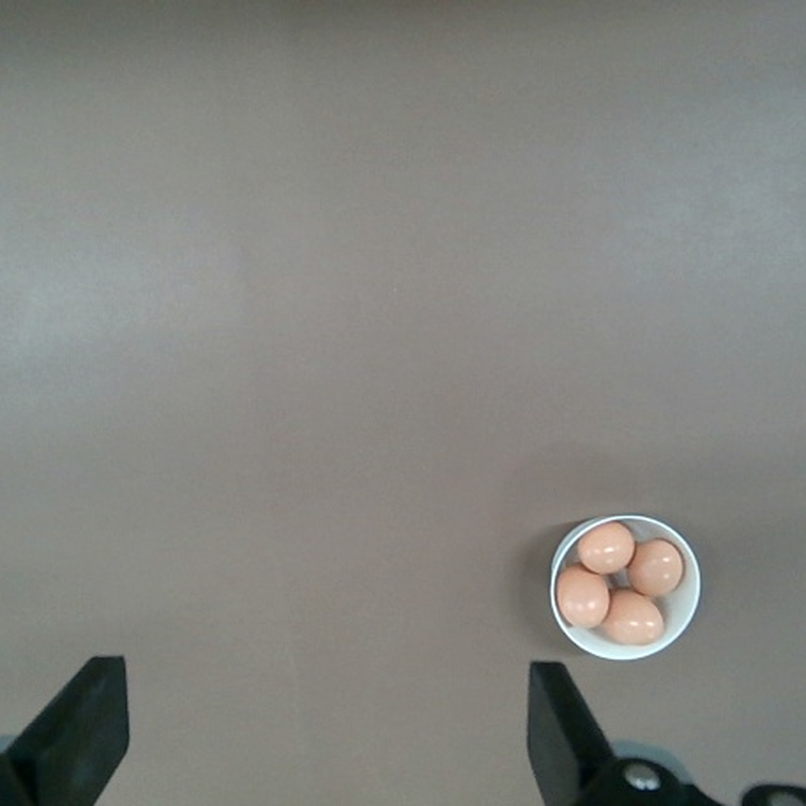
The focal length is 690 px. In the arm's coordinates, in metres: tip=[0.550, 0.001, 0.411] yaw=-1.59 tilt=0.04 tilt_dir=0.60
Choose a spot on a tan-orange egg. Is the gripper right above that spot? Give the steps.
Tan-orange egg: pixel (654, 570)
Spot straight below the gripper: (372, 456)
Gap right in the image ~ 0.221 m
Gap up in the image ~ -0.087 m
Image right, in the arm's axes = (cos(yaw), sin(yaw)) = (cos(-1.59), sin(-1.59)) = (-0.019, -1.000)
Image up, in the arm's axes = (-sin(yaw), cos(yaw)) = (1.000, -0.019)
Move = gap right * image right + gap up * image up = 0.221 * (-0.019, -1.000) + (-0.087) * (1.000, -0.019) = (-0.091, -0.219) m
New position = tip + move = (0.550, 0.001) + (-0.091, -0.219) = (0.459, -0.218) m
Length of the move = sqrt((-0.091)**2 + (-0.219)**2) = 0.237 m
Lined up (within 0.02 m)? 0.237 >= 0.02, so no
